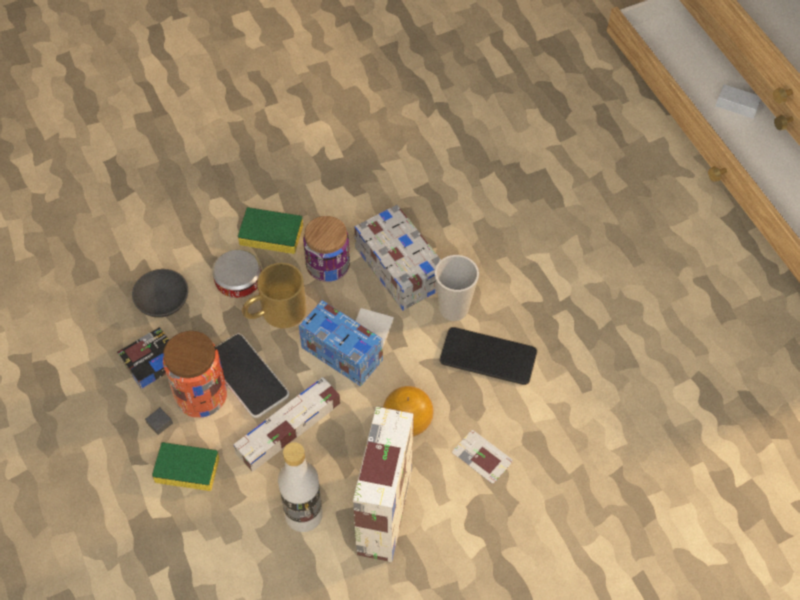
Q1. how far apart the cup located at x=455, y=278 and the block located at x=158, y=421
Give it in m.
A1. ~0.56 metres

Q2. What's the camera's distance to the spot at x=296, y=282, in m?
A2. ~2.08 metres

Q3. So how far away from us is the block located at x=158, y=421 in this picture, in m?
A3. ~1.96 metres

Q4. Need depth of the bowl located at x=160, y=293 from the camera. Give it in m.
A4. ~2.11 metres

